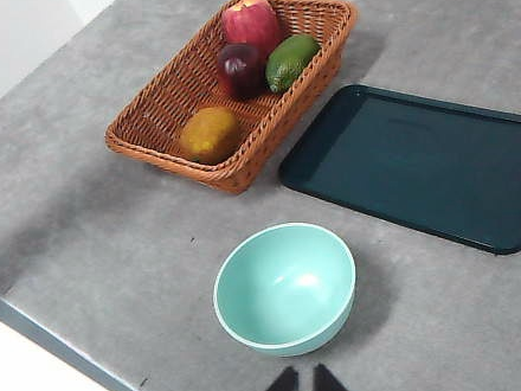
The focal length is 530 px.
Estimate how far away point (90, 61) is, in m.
0.83
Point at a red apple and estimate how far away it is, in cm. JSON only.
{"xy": [253, 21], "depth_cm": 64.6}
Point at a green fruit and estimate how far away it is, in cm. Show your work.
Pixel: (291, 58)
Edge pixels: (268, 86), (309, 34)
Span in pixels = sqrt((309 - 268)**2 + (86 - 34)**2) = 66 px
Actual span ~ 7.7 cm
Distance = focal length * actual span / span in pixels = 530 * 7.7 / 66 = 61.8 cm
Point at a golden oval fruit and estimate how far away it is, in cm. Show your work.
Pixel: (210, 133)
Edge pixels: (180, 135), (240, 135)
Span in pixels = 240 - 180 = 60 px
Actual span ~ 6.8 cm
Distance = focal length * actual span / span in pixels = 530 * 6.8 / 60 = 60.1 cm
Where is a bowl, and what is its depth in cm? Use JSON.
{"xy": [284, 286], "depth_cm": 48.8}
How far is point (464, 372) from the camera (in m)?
0.41
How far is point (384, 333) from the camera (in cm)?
44.8
